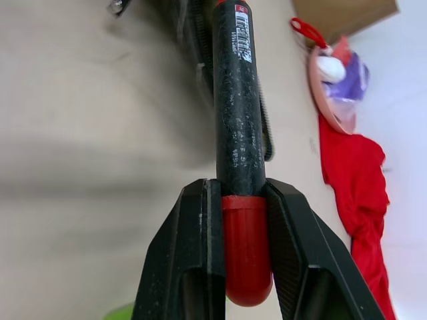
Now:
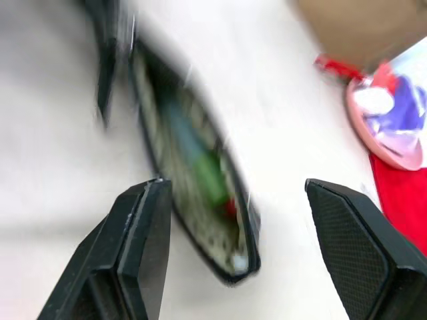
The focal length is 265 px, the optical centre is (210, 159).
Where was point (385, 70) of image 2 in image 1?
[344, 44]
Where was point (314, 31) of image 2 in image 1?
out of view
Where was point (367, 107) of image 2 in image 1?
[324, 72]
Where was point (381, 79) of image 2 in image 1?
[339, 51]
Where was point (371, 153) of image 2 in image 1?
[320, 114]
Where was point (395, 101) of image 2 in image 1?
[346, 73]
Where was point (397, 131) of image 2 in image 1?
[343, 99]
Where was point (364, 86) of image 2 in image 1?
[326, 54]
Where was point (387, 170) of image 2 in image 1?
[329, 131]
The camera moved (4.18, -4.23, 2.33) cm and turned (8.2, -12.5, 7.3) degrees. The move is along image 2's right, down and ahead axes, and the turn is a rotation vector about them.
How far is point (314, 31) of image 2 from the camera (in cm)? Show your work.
Match in image 1: out of view, so can't triangulate
Depth ≈ 51.2 cm
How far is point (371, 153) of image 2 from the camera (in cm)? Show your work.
Match in image 1: (320, 114)
Lens distortion: small
Without the rotation = (320, 114) rotated by (-8.2, 12.5, -7.3) degrees = (387, 130)
Shift in y = 130 - 153 = -23 px
Pixels from centre = 130 - 159 = -29 px
Depth = (focal length × move down - pixels from centre × move ahead) / shift = (265 × (-4.23) - (-29) × 2.33) / (-23) = (-1120.95 - (-67.57)) / (-23) = -1053.38 / (-23) = 45.8 cm
